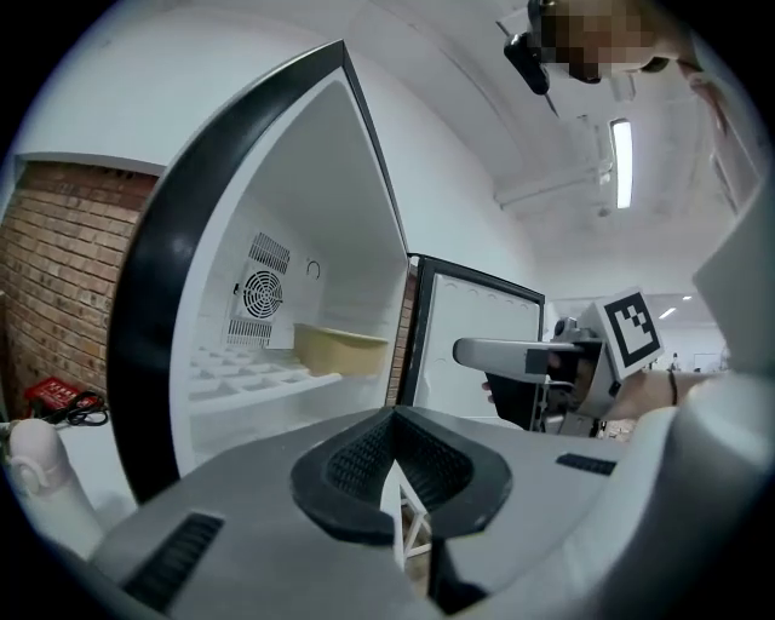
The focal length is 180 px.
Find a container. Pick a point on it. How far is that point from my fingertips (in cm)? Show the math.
Where the fingertips would meet: pixel (401, 395), depth ≈ 11.0 cm
Container: pixel (339, 350), depth ≈ 19.2 cm
Ahead = object depth - fingertip depth = 19.2 - 11.0 = 8.2 cm
Right of the fingertips ≈ -6.1 cm
Down from the fingertips ≈ -1.1 cm
Total distance = √(ahead² + right² + down²) = √(8.2² + (-6.1)² + (-1.1)²) = 10.3 cm
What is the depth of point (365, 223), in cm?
28.7
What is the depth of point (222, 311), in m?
0.213
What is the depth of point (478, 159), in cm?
158.9
